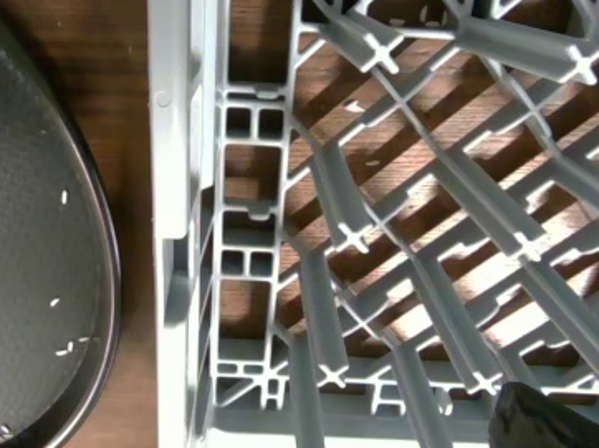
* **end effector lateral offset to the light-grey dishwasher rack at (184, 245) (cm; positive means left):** 1.8
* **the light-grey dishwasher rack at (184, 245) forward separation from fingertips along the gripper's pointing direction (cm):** 7.9
